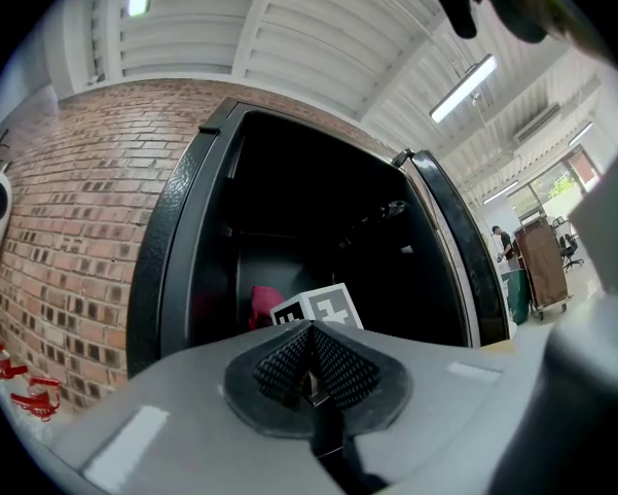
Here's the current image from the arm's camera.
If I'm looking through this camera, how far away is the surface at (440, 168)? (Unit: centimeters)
Roughly 22.6 centimeters.
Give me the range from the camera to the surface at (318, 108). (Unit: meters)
Roughly 1.207 meters.
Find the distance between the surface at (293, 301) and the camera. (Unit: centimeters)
Roughly 16.4 centimeters.
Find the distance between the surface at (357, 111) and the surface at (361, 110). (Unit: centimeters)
Roughly 5.2 centimeters.
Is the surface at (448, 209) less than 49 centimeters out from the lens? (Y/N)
Y.
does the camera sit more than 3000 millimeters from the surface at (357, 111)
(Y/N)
N.
